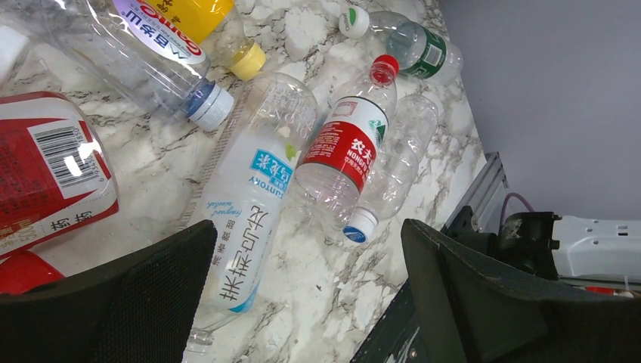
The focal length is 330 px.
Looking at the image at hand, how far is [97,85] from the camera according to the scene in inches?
8.34

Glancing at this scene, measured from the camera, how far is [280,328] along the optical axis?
29.0cm

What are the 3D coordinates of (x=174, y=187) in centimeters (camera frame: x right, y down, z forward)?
(-10.9, 0.1, 24.0)

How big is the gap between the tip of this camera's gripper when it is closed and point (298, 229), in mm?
171

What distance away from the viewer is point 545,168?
676 mm

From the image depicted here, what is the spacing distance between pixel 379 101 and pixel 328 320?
0.824ft

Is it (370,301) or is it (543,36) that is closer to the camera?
(370,301)

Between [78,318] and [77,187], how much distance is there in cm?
10.4

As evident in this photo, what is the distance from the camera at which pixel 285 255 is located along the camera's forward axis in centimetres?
30.3

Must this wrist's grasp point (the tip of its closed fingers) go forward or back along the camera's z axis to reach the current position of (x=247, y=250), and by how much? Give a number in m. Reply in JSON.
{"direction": "forward", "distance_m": 0.057}

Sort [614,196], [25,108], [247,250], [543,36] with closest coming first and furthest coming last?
[25,108], [247,250], [543,36], [614,196]

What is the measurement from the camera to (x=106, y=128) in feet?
0.70

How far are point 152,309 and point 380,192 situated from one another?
10.32 inches

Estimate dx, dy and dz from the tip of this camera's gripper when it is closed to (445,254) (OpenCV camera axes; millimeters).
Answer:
(46, 3, -46)

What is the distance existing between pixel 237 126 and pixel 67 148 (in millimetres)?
104

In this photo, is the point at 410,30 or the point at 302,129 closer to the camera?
the point at 302,129

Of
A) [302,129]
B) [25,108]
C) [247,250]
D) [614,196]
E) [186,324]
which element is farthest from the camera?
[614,196]

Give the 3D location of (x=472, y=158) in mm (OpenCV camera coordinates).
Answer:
(290, -53, 637)

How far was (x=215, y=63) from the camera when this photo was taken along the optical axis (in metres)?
0.27

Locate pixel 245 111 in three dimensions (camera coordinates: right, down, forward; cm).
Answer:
(-5.6, -5.3, 23.5)

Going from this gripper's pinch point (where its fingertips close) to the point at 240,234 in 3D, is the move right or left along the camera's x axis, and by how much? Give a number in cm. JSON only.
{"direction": "left", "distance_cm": 4.4}

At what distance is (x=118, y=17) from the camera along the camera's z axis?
175 mm

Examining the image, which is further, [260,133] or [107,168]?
[260,133]

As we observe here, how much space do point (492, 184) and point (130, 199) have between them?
68.2 centimetres

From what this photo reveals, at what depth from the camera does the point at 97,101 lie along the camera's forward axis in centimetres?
21.1

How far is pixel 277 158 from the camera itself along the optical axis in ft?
0.75
